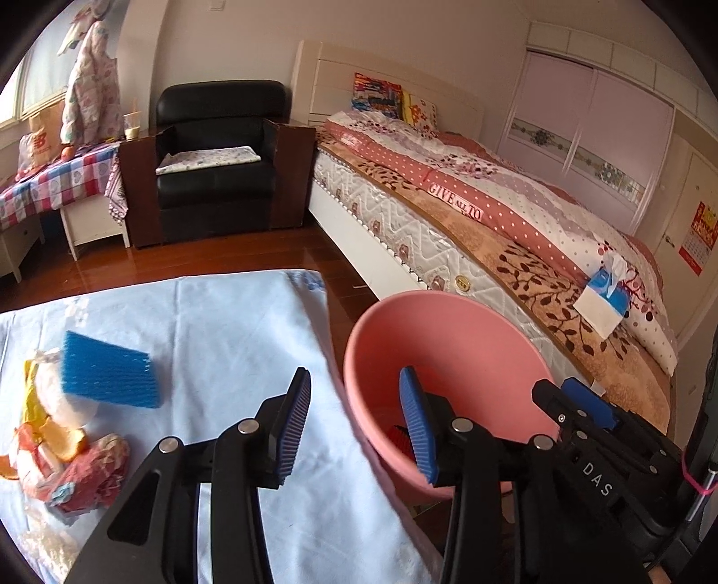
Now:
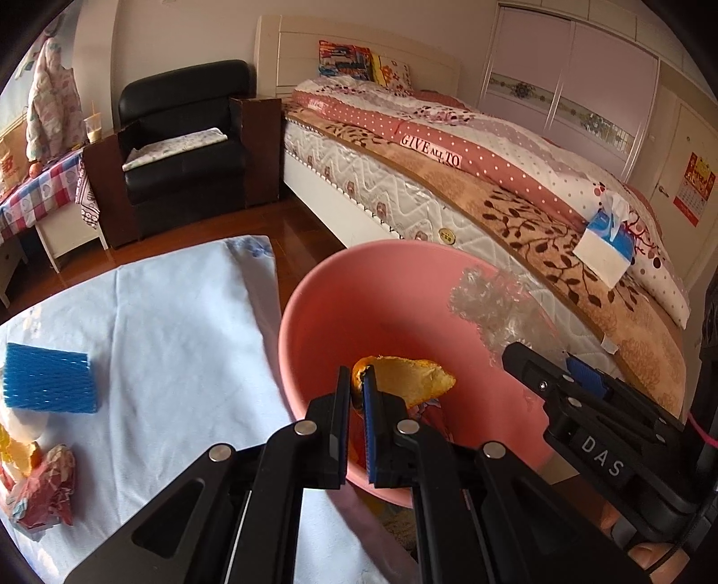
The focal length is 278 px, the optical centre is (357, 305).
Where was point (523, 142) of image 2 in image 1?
[539, 200]
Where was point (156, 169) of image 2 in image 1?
[188, 178]
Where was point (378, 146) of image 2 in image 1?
[408, 191]
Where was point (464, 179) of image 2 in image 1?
[483, 232]
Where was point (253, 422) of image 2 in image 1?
[316, 426]
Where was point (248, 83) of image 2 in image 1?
[283, 106]
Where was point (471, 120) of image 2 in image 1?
[494, 173]
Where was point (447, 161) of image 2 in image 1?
[469, 213]
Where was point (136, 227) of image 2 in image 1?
[161, 232]
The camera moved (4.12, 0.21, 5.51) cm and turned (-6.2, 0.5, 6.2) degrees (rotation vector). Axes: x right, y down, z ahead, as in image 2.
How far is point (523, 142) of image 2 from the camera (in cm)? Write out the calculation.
In image 1: (539, 200)
Lens distortion: too large to triangulate
Depth ≈ 48.8 cm
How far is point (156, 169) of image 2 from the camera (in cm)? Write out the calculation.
In image 1: (188, 178)
Lens distortion: too large to triangulate
Depth ≈ 81.4 cm
